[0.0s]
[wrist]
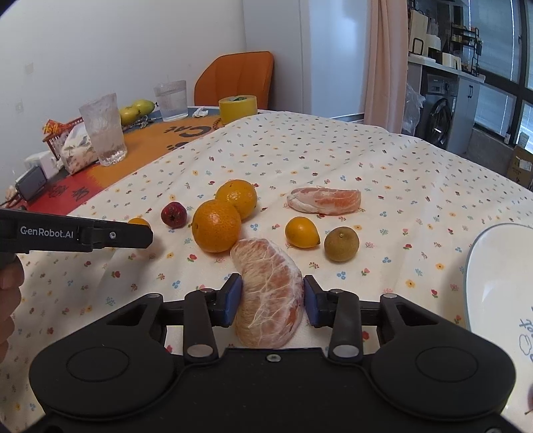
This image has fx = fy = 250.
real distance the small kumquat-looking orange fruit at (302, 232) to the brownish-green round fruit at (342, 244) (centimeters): 3
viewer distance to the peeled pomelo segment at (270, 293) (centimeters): 13
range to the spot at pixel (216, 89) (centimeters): 109
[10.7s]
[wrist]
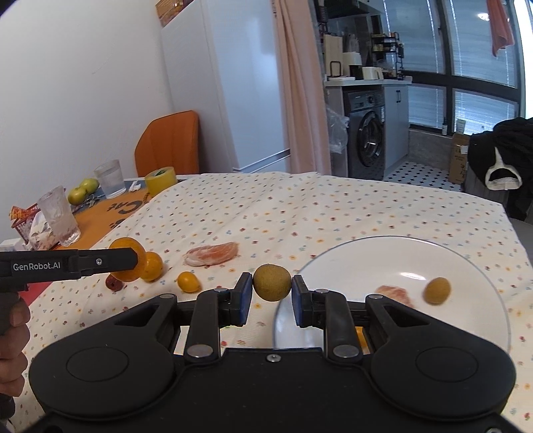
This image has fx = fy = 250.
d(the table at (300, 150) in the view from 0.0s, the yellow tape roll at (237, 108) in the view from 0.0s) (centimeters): 19
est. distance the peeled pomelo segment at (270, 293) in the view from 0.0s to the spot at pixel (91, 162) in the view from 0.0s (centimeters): 49
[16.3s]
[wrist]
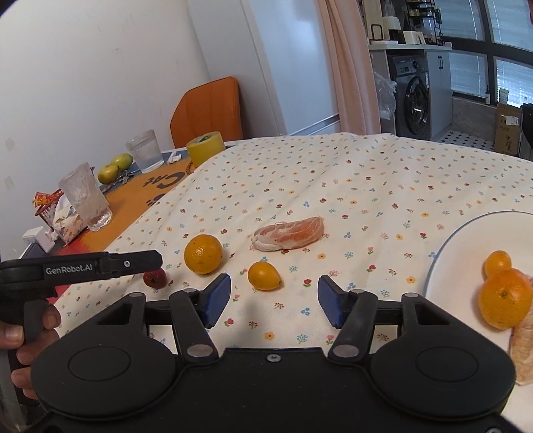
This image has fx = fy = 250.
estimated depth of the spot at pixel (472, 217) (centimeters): 20
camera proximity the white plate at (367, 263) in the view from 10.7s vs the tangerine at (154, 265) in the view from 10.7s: white plate
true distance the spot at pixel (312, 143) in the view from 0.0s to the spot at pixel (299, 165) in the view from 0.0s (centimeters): 8
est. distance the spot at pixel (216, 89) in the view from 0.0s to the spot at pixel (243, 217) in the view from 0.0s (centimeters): 111
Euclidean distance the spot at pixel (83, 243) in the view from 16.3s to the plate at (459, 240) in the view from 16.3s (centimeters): 56
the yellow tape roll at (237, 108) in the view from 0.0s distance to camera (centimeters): 46
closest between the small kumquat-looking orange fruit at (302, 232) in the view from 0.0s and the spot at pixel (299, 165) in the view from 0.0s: small kumquat-looking orange fruit at (302, 232) in the view from 0.0s
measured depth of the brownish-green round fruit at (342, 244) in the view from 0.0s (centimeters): 18
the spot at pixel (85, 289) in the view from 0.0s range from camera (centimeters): 17
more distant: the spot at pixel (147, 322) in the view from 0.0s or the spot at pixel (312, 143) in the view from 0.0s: spot at pixel (312, 143) in the view from 0.0s
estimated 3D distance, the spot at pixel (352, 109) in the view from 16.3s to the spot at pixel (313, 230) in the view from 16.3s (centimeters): 103
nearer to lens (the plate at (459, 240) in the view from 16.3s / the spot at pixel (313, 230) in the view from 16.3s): plate at (459, 240) in the view from 16.3s
